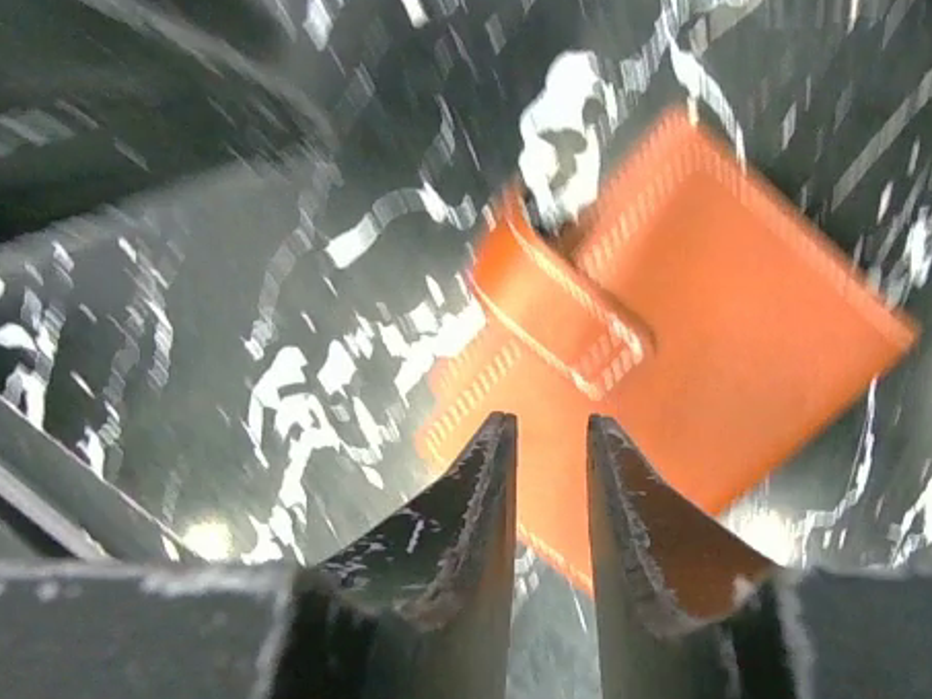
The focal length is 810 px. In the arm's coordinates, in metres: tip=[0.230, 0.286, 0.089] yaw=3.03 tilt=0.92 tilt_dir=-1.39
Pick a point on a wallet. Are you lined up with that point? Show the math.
Wallet: at (694, 315)
Where the gripper would land if lowered vertically: (631, 413)
Gap right in the picture ≈ 0.017 m
Gap up in the picture ≈ 0.023 m
Picture right, in the arm's axes = (cos(yaw), sin(yaw)) = (cos(3.03), sin(3.03)) = (-0.994, 0.111)
Picture up, in the arm's axes = (-sin(yaw), cos(yaw)) = (-0.111, -0.994)
Move = gap right · picture right + gap up · picture up = 0.017 · (-0.994, 0.111) + 0.023 · (-0.111, -0.994) = (-0.019, -0.021) m
Target = tip + move = (0.230, 0.286) + (-0.019, -0.021) = (0.211, 0.265) m
Length of the move = √((-0.019)² + (-0.021)²) = 0.028 m
Lined up (within 0.02 m)? 0.028 ≥ 0.02, so no
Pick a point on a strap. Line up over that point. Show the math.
Strap: at (529, 290)
Where the gripper would land if lowered vertically: (631, 413)
Gap right in the picture ≈ -0.020 m
Gap up in the picture ≈ 0.030 m
Picture right, in the arm's axes = (cos(yaw), sin(yaw)) = (cos(3.03), sin(3.03)) = (-0.994, 0.111)
Picture up, in the arm's axes = (-sin(yaw), cos(yaw)) = (-0.111, -0.994)
Move = gap right · picture right + gap up · picture up = -0.020 · (-0.994, 0.111) + 0.030 · (-0.111, -0.994) = (0.017, -0.032) m
Target = tip + move = (0.230, 0.286) + (0.017, -0.032) = (0.247, 0.254) m
Length of the move = √(0.017² + (-0.032)²) = 0.036 m
Lined up before the move (within 0.02 m)? 0.036 ≥ 0.02, so no
